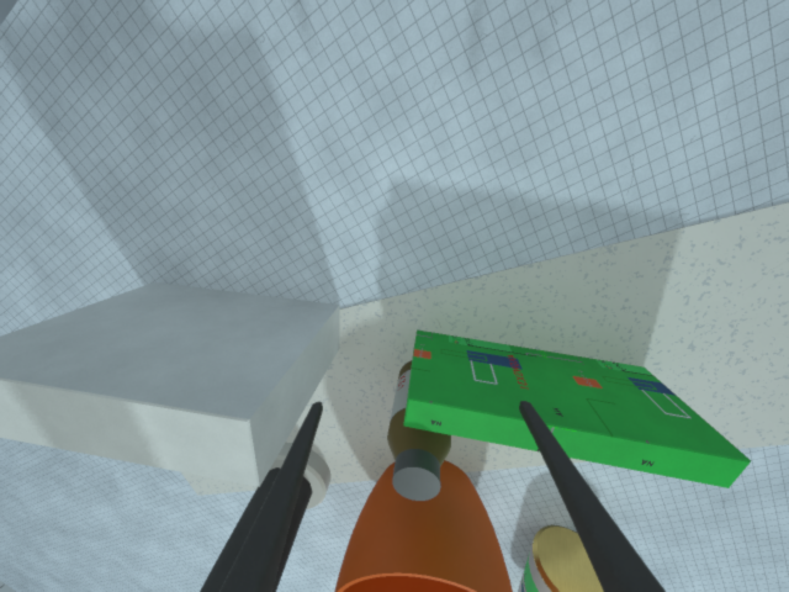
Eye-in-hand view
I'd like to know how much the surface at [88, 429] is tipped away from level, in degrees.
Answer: Roughly 0°.
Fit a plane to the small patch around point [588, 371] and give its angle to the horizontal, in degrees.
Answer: Roughly 90°.
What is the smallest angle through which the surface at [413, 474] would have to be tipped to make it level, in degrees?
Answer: Roughly 1°.
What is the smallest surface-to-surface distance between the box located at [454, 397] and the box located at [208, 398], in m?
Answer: Roughly 0.070 m.
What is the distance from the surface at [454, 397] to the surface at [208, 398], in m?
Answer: Roughly 0.135 m.
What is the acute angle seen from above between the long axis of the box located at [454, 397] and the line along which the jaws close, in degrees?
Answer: Roughly 7°.
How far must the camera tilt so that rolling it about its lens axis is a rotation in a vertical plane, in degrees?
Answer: Roughly 67°.
